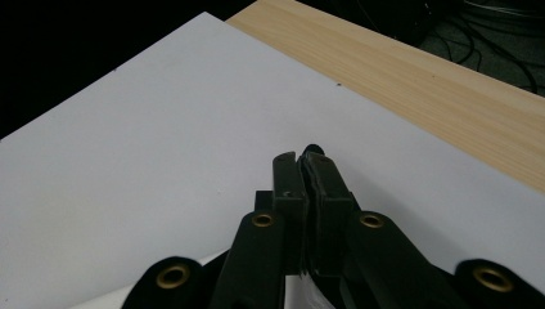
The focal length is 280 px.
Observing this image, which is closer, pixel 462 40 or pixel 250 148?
pixel 250 148

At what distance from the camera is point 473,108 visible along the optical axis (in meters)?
0.218

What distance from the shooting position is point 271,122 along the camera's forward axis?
0.716ft

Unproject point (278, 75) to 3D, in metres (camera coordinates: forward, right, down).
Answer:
(0.247, 0.005, -0.070)

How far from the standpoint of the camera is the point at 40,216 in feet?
0.685

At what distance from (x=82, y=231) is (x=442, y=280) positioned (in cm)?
22.1

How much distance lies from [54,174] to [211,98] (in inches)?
5.70

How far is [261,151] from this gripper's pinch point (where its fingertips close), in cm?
9.5

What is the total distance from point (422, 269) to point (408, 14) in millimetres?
1325

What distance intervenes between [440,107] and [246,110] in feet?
0.518

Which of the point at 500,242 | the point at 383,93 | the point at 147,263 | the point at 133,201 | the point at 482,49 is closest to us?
the point at 500,242

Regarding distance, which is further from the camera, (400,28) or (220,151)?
(400,28)

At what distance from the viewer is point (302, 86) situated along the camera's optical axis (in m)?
0.234

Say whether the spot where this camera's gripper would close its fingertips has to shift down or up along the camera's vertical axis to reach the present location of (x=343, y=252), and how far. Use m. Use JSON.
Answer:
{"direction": "down", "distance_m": 0.020}

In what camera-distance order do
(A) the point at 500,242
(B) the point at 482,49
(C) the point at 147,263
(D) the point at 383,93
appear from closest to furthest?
(A) the point at 500,242, (C) the point at 147,263, (D) the point at 383,93, (B) the point at 482,49

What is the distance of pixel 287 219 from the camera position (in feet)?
0.257

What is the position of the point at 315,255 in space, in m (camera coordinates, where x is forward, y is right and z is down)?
(0.078, 0.012, 0.028)

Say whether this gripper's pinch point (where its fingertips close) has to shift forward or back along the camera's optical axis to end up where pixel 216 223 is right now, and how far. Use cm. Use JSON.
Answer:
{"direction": "forward", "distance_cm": 6.7}

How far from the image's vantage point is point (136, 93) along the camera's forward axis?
27.0 cm

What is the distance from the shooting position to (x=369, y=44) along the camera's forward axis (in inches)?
11.07

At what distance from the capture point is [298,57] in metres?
0.290

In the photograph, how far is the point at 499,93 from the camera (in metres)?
0.222

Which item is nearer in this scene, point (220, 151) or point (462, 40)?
point (220, 151)

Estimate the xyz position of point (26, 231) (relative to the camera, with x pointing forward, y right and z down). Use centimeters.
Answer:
(20.4, -18.0, 5.6)

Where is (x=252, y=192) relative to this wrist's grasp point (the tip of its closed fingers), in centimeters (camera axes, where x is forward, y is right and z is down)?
(7.5, -2.2, 1.9)

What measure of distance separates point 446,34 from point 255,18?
1224mm

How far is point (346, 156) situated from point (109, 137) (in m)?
0.201
